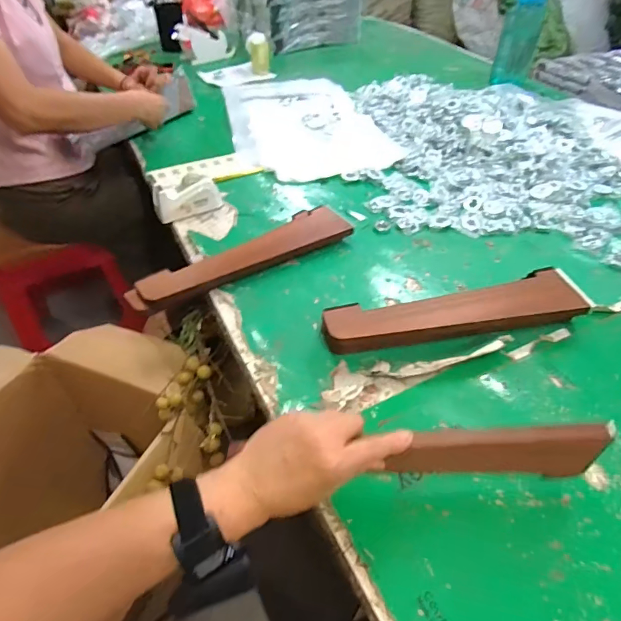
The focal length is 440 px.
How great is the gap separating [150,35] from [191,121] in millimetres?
855

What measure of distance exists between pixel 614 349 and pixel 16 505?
0.957m

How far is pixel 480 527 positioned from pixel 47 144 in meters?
1.023

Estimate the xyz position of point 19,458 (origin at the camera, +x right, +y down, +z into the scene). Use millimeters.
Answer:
(-479, 244, 730)

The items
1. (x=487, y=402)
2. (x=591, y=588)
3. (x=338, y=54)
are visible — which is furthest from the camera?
(x=338, y=54)

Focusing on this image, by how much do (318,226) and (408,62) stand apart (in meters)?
1.118

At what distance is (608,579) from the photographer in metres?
0.408

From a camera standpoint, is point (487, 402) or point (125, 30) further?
point (125, 30)

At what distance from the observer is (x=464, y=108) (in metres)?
1.043

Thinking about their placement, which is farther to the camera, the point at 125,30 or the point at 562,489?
the point at 125,30

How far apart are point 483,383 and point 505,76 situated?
1.091 meters

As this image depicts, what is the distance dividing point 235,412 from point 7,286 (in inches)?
31.20

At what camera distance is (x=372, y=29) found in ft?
5.530

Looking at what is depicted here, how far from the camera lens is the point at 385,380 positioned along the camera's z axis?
0.562 m

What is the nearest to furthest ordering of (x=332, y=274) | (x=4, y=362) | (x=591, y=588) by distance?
1. (x=591, y=588)
2. (x=332, y=274)
3. (x=4, y=362)

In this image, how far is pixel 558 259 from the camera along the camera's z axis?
2.405ft

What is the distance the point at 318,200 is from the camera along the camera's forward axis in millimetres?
862

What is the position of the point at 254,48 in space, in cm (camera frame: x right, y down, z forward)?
(-16.9, -79.1, 133.5)

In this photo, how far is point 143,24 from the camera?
5.557 ft

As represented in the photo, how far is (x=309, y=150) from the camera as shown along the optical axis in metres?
0.995

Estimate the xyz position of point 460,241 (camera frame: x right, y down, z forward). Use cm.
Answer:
(25.7, -11.9, 76.0)

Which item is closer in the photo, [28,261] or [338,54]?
[28,261]

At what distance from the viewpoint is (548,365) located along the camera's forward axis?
0.578m
